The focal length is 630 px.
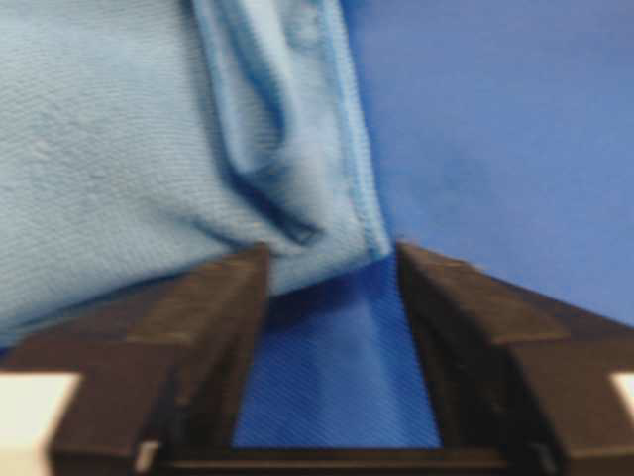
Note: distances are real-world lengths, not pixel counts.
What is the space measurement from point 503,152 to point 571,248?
3.5cm

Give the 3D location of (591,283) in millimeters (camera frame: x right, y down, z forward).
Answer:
(84, 14, 183)

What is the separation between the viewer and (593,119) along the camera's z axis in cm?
19.8

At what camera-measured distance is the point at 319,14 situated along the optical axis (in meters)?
0.19

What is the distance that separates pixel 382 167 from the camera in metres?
0.19

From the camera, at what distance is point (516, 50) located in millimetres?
204

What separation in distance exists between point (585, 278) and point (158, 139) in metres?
0.13

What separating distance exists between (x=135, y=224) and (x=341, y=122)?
0.07 m

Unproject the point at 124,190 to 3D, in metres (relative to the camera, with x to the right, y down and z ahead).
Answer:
(-0.051, -0.012, 0.176)

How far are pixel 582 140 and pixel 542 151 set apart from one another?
14 mm

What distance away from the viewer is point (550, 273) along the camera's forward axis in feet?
0.60

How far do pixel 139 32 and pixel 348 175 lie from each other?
7.9 centimetres

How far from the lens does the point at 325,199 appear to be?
17.7 cm

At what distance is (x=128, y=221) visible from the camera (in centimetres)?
17.6

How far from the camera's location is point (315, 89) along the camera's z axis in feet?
0.61

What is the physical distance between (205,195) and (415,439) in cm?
8.8

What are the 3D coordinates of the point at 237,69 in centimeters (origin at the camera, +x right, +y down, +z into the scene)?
(-2.0, -4.9, 18.8)

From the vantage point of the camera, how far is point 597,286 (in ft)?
0.60
